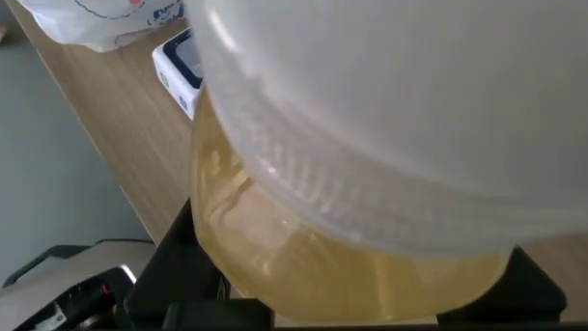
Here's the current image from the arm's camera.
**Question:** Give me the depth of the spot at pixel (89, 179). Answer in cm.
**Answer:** 105.4 centimeters

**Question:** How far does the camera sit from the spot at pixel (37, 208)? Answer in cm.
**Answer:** 99.3 centimeters

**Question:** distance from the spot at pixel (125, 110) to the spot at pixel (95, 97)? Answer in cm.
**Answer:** 4.3 centimeters

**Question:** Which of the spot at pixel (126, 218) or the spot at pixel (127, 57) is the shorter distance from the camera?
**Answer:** the spot at pixel (127, 57)

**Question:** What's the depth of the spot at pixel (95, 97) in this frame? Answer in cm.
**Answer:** 39.3 centimeters

